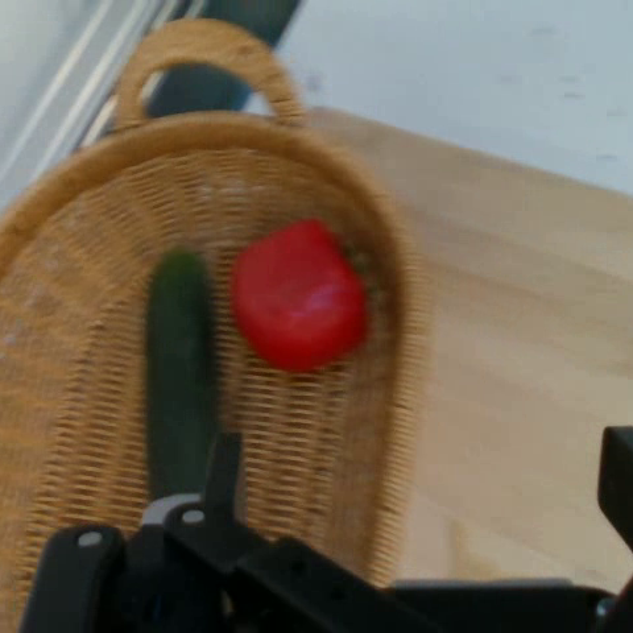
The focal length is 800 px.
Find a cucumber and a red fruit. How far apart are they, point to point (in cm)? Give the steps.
Cucumber: pixel (180, 371), depth ≈ 40.9 cm
Red fruit: pixel (298, 294), depth ≈ 38.2 cm
Gap across the image ≈ 7.1 cm
Depth gap = 40.9 - 38.2 = 2.7 cm
Total distance = sqrt(gap across the image^2 + depth gap^2) = sqrt(7.1^2 + 2.7^2) = 7.6 cm
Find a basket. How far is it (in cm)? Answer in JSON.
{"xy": [20, 264], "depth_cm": 45.7}
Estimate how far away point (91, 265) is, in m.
0.476
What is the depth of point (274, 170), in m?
0.438
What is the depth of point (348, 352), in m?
0.404
